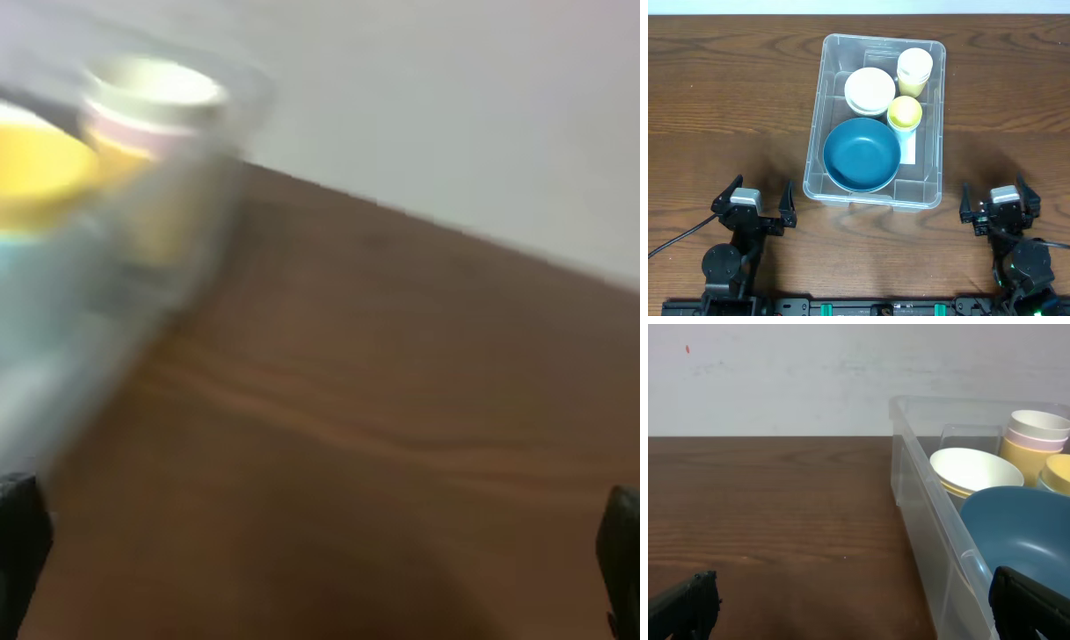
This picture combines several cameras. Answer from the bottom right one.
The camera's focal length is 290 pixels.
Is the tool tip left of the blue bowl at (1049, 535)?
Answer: Yes
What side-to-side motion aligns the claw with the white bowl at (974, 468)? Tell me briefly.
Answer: Looks like 17.7 centimeters to the right.
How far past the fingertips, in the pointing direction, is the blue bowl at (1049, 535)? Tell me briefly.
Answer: Estimated 16.0 centimeters.
